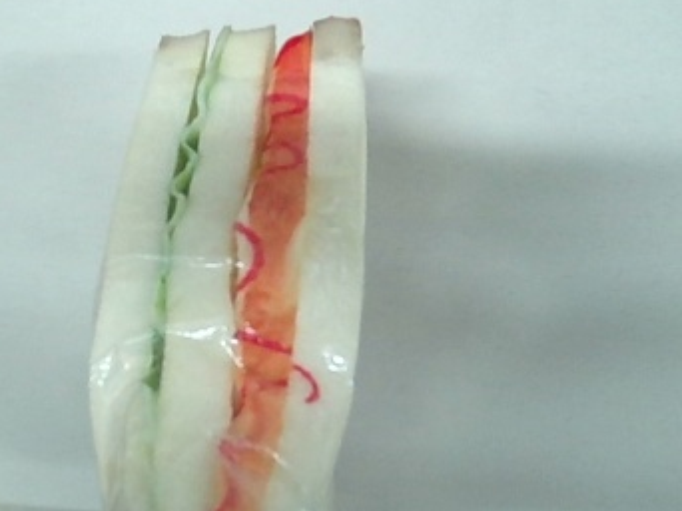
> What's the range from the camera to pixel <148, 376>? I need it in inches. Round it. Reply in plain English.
In this image, the depth of pixel <148, 376> is roughly 5 inches.
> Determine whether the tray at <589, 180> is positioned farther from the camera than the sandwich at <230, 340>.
Yes.
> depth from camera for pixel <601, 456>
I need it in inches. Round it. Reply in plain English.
From the viewpoint of this photo, pixel <601, 456> is 12 inches away.
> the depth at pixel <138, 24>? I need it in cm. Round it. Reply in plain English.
From the lens, pixel <138, 24> is about 25 centimeters away.
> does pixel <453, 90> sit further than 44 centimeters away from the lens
No.
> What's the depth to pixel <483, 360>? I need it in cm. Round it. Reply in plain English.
The camera is separated from pixel <483, 360> by 29 centimeters.
